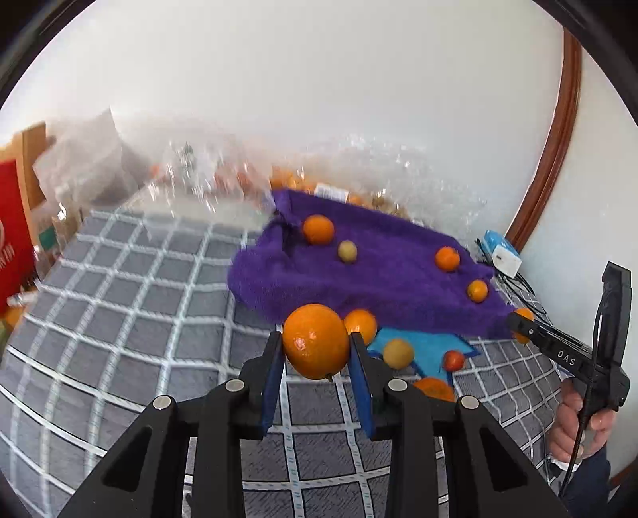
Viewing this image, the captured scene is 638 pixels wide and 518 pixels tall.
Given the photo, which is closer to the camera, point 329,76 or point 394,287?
point 394,287

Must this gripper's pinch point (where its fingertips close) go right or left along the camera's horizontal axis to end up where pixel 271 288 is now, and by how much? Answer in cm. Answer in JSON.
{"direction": "left", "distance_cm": 3.3}

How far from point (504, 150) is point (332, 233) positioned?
59.5 centimetres

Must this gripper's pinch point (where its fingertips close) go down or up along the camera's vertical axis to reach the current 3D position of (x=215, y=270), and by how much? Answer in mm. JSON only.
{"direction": "up", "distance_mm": 41}

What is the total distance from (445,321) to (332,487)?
0.658ft

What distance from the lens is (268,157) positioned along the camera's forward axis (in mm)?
456

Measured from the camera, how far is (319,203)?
13.99 inches

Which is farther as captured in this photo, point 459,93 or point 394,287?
point 459,93

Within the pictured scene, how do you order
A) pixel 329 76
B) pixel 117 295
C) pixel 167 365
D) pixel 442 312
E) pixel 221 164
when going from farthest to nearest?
pixel 329 76 → pixel 221 164 → pixel 442 312 → pixel 117 295 → pixel 167 365

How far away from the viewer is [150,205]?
0.794 feet

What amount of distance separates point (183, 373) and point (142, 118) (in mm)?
544

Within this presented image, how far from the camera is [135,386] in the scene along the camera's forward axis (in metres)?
0.117

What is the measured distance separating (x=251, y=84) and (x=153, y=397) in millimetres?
511

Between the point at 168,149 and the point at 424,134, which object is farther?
the point at 424,134

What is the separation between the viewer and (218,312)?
7.38 inches

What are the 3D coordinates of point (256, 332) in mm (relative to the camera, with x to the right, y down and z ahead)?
(-46, 44, 186)

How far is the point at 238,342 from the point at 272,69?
481 millimetres

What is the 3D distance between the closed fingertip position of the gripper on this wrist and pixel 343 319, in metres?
0.077

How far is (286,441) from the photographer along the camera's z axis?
127 millimetres

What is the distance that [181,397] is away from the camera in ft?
0.413

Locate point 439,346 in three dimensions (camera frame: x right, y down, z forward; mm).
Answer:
(133, 75, 232)

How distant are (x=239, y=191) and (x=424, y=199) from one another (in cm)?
36.7

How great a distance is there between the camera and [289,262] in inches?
8.30

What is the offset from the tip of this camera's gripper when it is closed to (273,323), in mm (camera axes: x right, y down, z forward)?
(-35, 4, 68)

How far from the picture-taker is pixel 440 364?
213mm

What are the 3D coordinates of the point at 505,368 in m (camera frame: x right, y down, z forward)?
(0.242, 0.117, 0.227)

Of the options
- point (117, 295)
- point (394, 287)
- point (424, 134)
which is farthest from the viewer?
point (424, 134)
